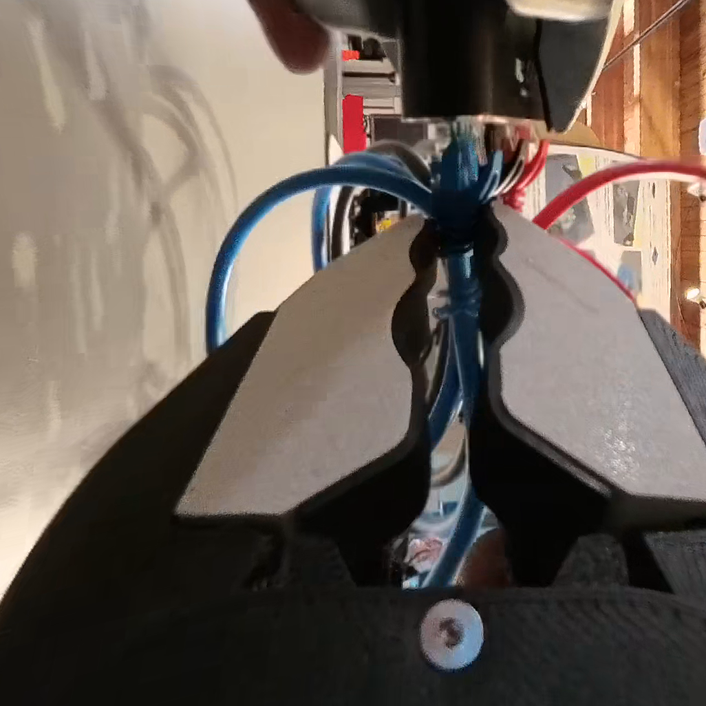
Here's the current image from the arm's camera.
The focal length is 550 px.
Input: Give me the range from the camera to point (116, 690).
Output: 58 mm
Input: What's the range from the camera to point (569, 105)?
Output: 125 mm
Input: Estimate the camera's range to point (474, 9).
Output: 100 mm
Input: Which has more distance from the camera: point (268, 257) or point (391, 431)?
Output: point (268, 257)
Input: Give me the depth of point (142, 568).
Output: 70 mm
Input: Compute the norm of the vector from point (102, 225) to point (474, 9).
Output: 108 mm
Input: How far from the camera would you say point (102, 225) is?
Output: 154 mm
